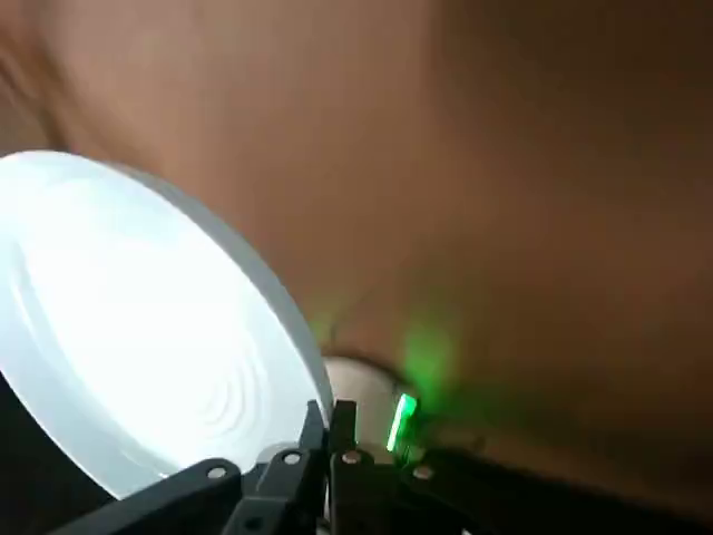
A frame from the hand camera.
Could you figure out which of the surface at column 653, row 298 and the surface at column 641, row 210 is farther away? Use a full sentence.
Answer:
Between the surface at column 653, row 298 and the surface at column 641, row 210, the more distant from the lens is the surface at column 653, row 298.
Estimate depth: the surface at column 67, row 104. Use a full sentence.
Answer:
The distance between the lens and the surface at column 67, row 104 is 15.1 inches.
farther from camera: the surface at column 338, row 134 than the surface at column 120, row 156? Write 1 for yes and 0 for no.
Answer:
0
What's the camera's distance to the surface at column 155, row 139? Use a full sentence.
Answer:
Relative to the camera, the surface at column 155, row 139 sits at a depth of 15.2 inches.
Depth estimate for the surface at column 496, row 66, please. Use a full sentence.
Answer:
The depth at the surface at column 496, row 66 is 10.2 inches.
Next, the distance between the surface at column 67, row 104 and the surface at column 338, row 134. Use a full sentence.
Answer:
The Euclidean distance from the surface at column 67, row 104 to the surface at column 338, row 134 measures 10.1 inches.
